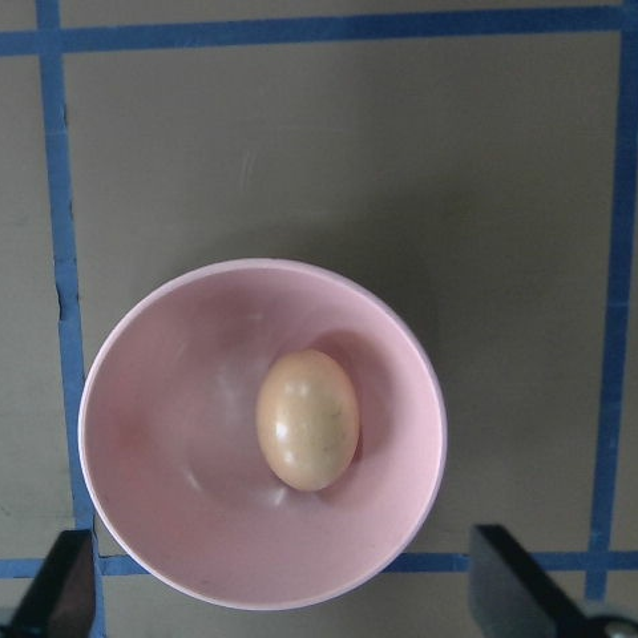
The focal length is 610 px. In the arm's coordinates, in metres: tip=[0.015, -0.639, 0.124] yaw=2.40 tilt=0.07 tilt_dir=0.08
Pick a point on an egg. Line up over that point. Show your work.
Egg: at (307, 406)
Where the gripper would land: (271, 428)
Offset right in the picture ≈ 0.014 m
Offset up in the picture ≈ 0.010 m
Picture right, in the arm's axes = (cos(yaw), sin(yaw)) = (cos(2.40), sin(2.40)) = (-0.737, 0.675)
Picture up, in the arm's axes = (-sin(yaw), cos(yaw)) = (-0.675, -0.737)
Move = offset right × picture right + offset up × picture up = 0.014 × (-0.737, 0.675) + 0.010 × (-0.675, -0.737) = (-0.017, 0.002) m
New position = tip + move = (0.015, -0.639) + (-0.017, 0.002) = (-0.002, -0.637) m
Length of the move = √((-0.017)² + 0.002²) = 0.017 m
Lined up before moving (within 0.02 m)? 0.017 < 0.02, so yes
